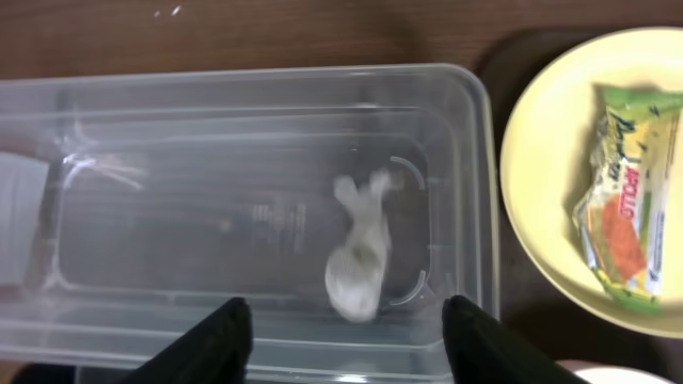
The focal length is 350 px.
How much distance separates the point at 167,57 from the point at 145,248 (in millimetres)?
156

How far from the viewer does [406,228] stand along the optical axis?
0.240 meters

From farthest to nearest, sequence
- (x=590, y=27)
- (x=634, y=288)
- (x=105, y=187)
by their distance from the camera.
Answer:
(x=105, y=187), (x=590, y=27), (x=634, y=288)

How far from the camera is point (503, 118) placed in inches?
9.47

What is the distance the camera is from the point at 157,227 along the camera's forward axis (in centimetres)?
26.4

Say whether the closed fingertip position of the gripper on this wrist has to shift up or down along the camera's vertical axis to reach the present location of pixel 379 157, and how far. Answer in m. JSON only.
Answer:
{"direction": "up", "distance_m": 0.059}

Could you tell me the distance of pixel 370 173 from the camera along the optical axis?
248mm

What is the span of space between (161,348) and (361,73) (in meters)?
0.142

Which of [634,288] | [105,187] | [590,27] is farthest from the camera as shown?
[105,187]

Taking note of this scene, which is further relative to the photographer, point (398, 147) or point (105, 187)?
point (105, 187)

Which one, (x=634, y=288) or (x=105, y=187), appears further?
(x=105, y=187)

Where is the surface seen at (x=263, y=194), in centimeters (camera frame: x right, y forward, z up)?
(-6.0, 25.6, -0.2)

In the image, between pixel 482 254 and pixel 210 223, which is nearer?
pixel 482 254

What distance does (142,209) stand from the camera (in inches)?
10.53

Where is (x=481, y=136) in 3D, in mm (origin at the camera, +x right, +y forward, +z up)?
(61, 155, 25)

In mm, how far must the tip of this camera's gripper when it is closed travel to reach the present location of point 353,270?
143

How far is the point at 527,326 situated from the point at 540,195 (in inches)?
3.38

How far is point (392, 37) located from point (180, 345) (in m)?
0.253

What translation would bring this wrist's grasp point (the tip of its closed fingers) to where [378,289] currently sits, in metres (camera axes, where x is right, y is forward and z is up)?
(0.024, 0.140, -0.032)

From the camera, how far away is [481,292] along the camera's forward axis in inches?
8.93

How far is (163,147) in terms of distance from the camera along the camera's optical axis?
273mm

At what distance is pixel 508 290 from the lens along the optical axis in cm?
22.6

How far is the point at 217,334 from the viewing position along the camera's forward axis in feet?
0.279

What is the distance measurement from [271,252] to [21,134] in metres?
0.232

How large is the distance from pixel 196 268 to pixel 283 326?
7.8cm

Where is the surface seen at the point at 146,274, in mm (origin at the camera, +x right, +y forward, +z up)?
(-149, 259, -62)

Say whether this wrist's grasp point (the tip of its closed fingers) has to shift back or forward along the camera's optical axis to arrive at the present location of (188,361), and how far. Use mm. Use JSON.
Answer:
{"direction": "back", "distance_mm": 24}
